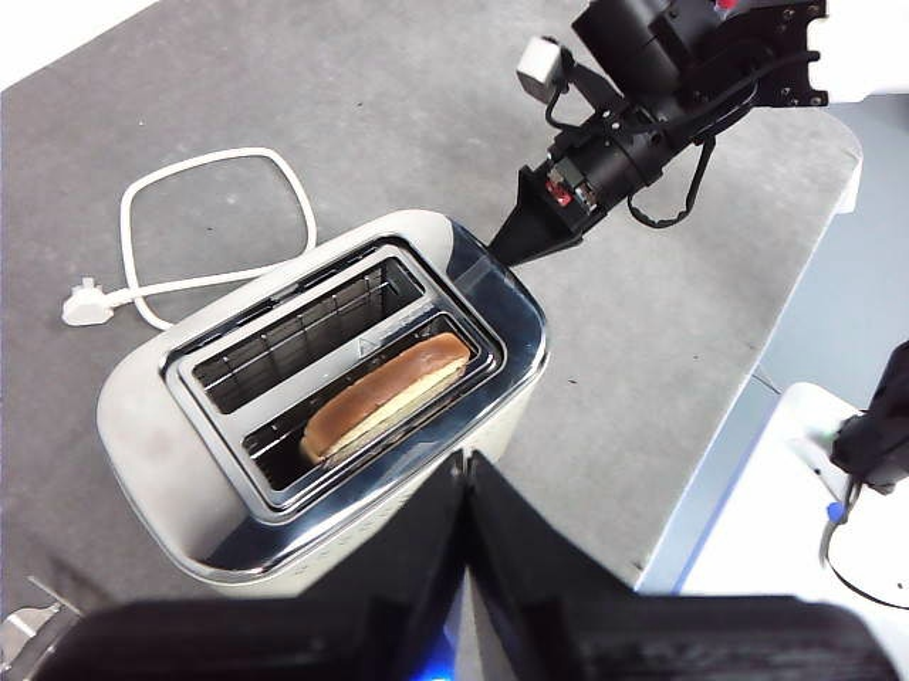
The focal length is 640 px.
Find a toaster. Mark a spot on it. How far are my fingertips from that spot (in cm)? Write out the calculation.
Where the fingertips would meet: at (464, 471), depth ≈ 13.3 cm
Toaster: at (206, 407), depth ≈ 34.9 cm
Ahead = object depth − fingertip depth = 34.9 − 13.3 = 21.6 cm
Right of the fingertips ≈ -13.9 cm
Down from the fingertips ≈ 0.9 cm
Total distance = √(ahead² + right² + down²) = √(21.6² + (-13.9)² + 0.9²) = 25.7 cm
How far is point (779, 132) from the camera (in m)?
0.774
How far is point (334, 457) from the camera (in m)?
0.332
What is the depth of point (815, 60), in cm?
35.7
